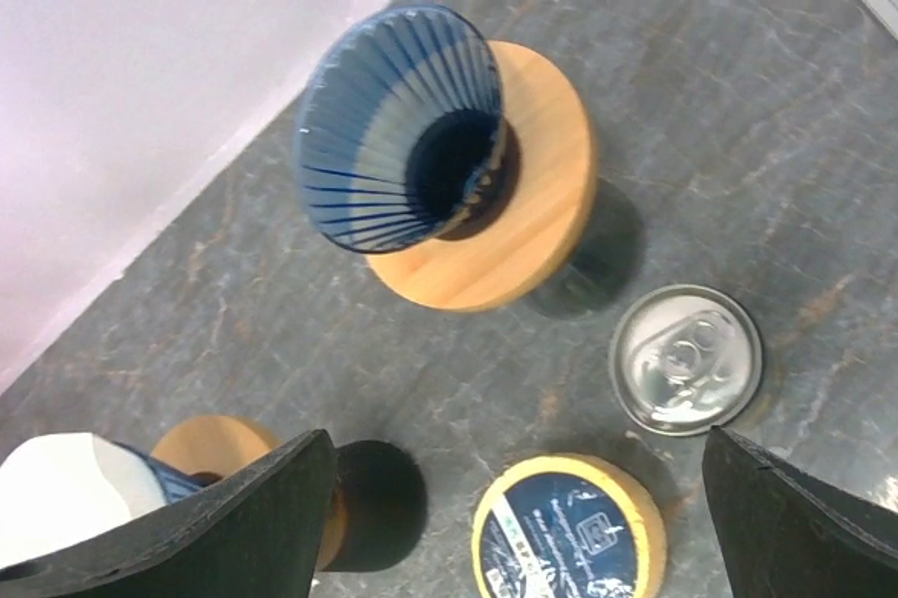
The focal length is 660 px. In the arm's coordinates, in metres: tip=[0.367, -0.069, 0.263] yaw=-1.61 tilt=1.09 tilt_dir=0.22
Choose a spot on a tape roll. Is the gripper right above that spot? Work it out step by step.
Tape roll: pixel (568, 539)
Spot straight below the gripper: (718, 454)
Gap right in the picture ≈ -0.075 m
Gap up in the picture ≈ -0.045 m
Picture right, in the arm's axes = (cos(yaw), sin(yaw)) = (cos(-1.61), sin(-1.61)) = (-0.039, -0.999)
Picture up, in the arm's axes = (-sin(yaw), cos(yaw)) = (0.999, -0.039)
Move = gap right × picture right + gap up × picture up = -0.075 × (-0.039, -0.999) + (-0.045) × (0.999, -0.039) = (-0.042, 0.077) m
New position = tip + move = (0.367, -0.069) + (-0.042, 0.077) = (0.325, 0.008) m
Length of the move = √((-0.042)² + 0.077²) = 0.088 m
Lined up (within 0.02 m)? 0.088 ≥ 0.02, so no
